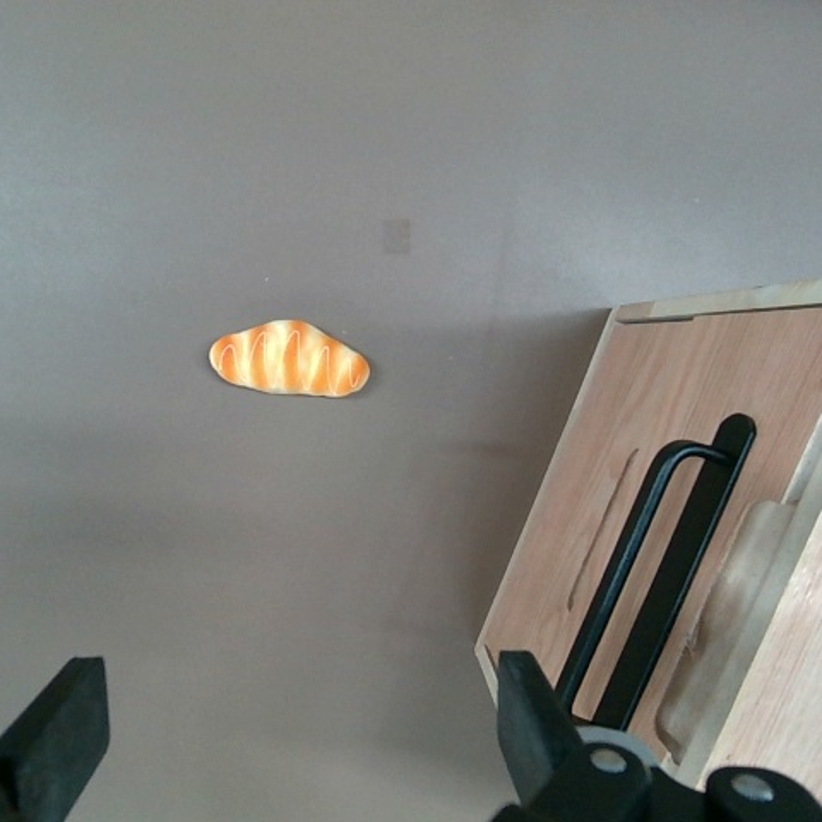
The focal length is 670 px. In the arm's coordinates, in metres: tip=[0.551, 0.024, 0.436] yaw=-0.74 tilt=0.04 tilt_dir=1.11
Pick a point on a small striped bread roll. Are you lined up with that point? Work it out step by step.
Small striped bread roll: at (283, 355)
Going straight down, the gripper lands at: (336, 415)
Gap right in the image ≈ -0.043 m
Gap up in the image ≈ 0.056 m
Image right, in the arm's axes = (cos(yaw), sin(yaw)) = (cos(-0.74), sin(-0.74)) = (0.738, -0.674)
Image up, in the arm's axes = (-sin(yaw), cos(yaw)) = (0.674, 0.738)
Move = gap right × image right + gap up × image up = -0.043 × (0.738, -0.674) + 0.056 × (0.674, 0.738) = (0.006, 0.070) m
Target = tip + move = (0.551, 0.024) + (0.006, 0.070) = (0.557, 0.094) m
Length of the move = √(0.006² + 0.070²) = 0.070 m
Lined up (within 0.02 m)? 0.070 ≥ 0.02, so no
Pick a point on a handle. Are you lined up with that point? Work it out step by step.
Handle: at (725, 458)
Going straight down, the gripper lands at: (336, 415)
Gap right in the image ≈ 0.201 m
Gap up in the image ≈ 0.009 m (measured in the arm's xy plane; from this camera angle, the point appears below the landing spot)
Image right, in the arm's axes = (cos(yaw), sin(yaw)) = (cos(-0.74), sin(-0.74)) = (0.738, -0.674)
Image up, in the arm's axes = (-sin(yaw), cos(yaw)) = (0.674, 0.738)
Move = gap right × image right + gap up × image up = 0.201 × (0.738, -0.674) + 0.009 × (0.674, 0.738) = (0.154, -0.129) m
Target = tip + move = (0.551, 0.024) + (0.154, -0.129) = (0.705, -0.105) m
Length of the move = √(0.154² + (-0.129)²) = 0.201 m
Lined up (within 0.02 m)? 0.201 ≥ 0.02, so no
